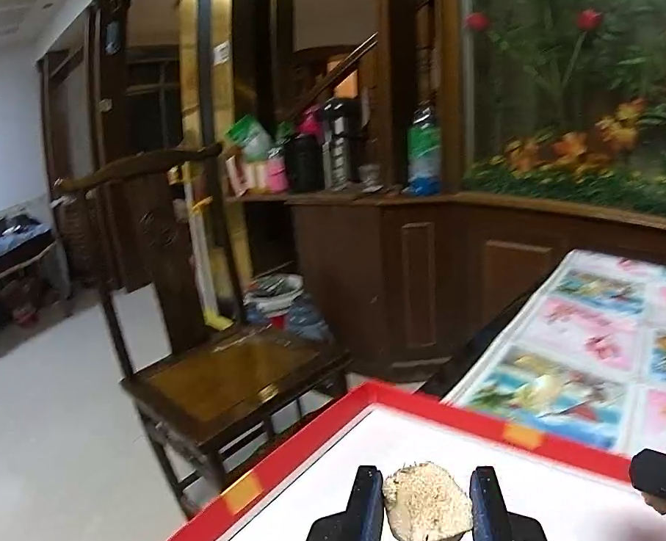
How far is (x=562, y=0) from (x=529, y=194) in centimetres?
70.7

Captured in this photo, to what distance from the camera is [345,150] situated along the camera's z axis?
188.2 centimetres

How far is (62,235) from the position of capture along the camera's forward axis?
3.701 meters

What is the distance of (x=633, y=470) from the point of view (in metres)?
0.147

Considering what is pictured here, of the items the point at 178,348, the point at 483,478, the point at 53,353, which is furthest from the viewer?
the point at 53,353

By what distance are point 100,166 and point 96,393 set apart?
202.8 centimetres

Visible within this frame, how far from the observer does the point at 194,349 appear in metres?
1.142

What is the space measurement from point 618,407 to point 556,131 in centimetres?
125.0

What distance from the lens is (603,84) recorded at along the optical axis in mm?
1178

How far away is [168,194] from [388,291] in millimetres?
869

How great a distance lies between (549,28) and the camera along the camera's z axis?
1.233 m

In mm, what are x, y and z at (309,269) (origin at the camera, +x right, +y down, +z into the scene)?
(-95, -7, 1826)

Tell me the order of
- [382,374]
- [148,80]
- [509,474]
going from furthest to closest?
[148,80] > [382,374] > [509,474]

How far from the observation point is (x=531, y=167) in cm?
139.6

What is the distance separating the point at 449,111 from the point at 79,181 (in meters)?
1.160

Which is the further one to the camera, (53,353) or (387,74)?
(53,353)

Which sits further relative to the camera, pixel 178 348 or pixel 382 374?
pixel 382 374

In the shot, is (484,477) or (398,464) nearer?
(484,477)

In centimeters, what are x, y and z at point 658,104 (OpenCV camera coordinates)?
(94.8, -58.0, 107.8)

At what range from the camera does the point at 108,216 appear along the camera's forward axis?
10.984ft

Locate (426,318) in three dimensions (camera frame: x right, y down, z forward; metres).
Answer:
(0.350, 0.177, 1.663)

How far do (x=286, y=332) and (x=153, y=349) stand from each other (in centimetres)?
150.5

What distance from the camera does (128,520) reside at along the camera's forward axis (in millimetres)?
1168
